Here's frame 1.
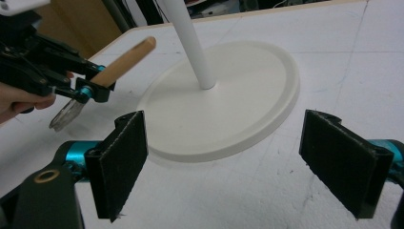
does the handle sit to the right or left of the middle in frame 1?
Left.
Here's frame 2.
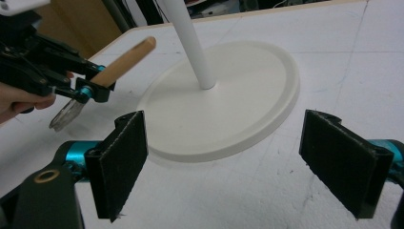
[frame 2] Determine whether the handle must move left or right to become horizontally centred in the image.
Right.
